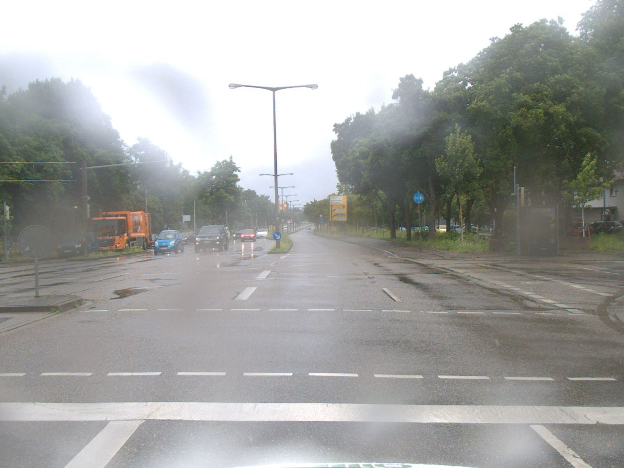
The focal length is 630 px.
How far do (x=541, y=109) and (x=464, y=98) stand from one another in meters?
5.67

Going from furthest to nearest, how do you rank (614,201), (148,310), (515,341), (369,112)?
(614,201)
(369,112)
(148,310)
(515,341)

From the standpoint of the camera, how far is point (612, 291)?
15074mm

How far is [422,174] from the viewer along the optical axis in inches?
1931

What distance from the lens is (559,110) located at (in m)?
38.9

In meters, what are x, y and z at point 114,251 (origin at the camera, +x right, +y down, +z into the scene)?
(-13.68, 1.17, 43.93)

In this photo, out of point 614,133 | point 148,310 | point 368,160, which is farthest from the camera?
point 614,133

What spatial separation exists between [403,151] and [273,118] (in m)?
10.1

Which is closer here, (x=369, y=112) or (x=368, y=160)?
(x=368, y=160)

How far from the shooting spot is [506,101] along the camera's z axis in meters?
42.2

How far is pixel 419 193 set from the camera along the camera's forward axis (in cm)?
4718

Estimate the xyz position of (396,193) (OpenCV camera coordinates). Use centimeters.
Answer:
(765, -347, 5674)

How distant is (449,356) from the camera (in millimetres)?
7617

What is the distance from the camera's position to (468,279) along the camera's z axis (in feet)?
58.6

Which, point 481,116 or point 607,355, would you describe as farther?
point 481,116

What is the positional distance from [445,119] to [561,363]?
122ft

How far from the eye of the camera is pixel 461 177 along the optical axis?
3751cm

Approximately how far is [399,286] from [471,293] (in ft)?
6.42

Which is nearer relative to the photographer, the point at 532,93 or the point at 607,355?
the point at 607,355

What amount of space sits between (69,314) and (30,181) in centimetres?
6137

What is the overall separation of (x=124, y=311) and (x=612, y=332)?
824 centimetres

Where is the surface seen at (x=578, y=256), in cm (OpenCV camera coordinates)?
(1249, 98, 2923)

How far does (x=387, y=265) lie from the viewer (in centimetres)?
2453
